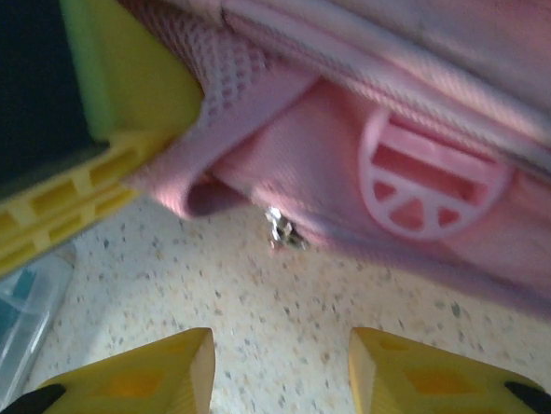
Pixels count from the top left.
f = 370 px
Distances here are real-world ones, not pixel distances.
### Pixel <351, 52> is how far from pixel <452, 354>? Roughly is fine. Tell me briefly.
About 6 centimeters.

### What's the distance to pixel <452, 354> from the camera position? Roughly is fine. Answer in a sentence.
That's 7 centimeters.

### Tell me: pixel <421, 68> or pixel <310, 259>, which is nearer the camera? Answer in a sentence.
Pixel <421, 68> is closest.

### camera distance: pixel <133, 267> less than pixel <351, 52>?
No

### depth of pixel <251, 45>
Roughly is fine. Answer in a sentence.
Its depth is about 8 centimeters.

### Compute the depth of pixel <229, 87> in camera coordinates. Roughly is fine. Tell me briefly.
8 centimeters, roughly.

